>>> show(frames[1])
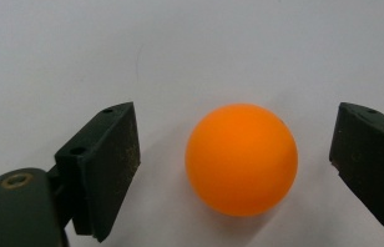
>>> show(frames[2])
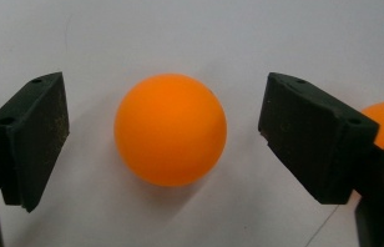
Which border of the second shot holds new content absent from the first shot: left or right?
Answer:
right
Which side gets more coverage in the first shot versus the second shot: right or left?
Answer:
left
